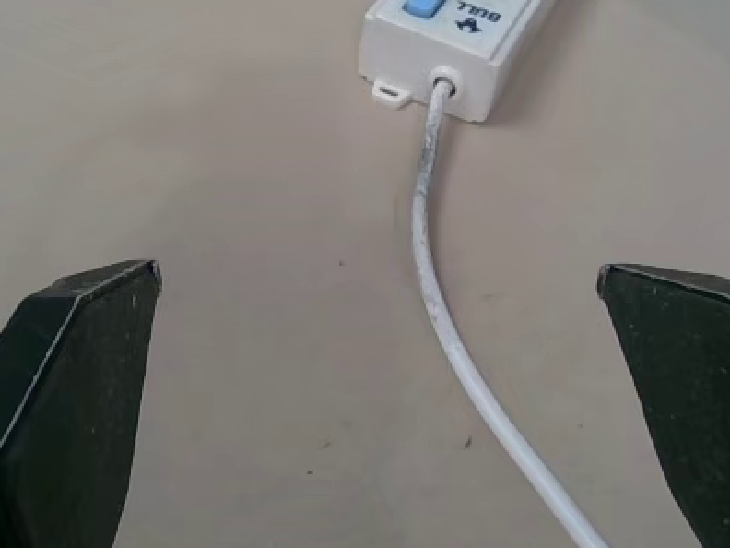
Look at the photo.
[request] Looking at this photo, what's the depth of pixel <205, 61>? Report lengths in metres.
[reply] Estimated at 0.293 m.
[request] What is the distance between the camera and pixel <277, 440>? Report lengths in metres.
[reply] Roughly 0.210 m from the viewpoint.
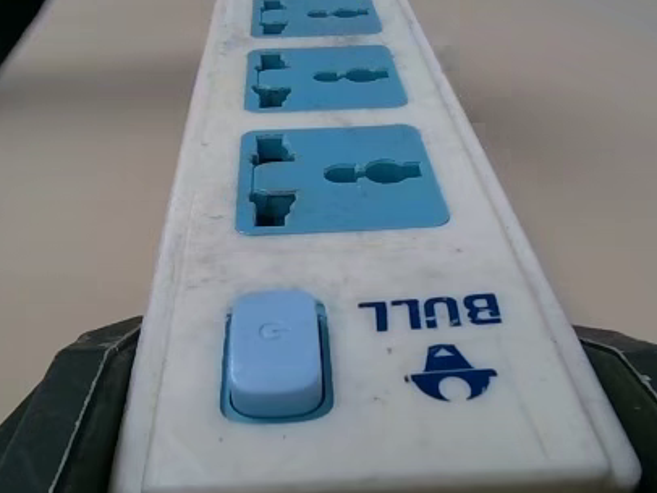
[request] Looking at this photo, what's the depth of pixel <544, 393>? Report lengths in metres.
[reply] Estimated at 0.068 m.
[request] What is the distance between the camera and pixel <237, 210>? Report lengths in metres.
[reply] Roughly 0.097 m from the viewpoint.
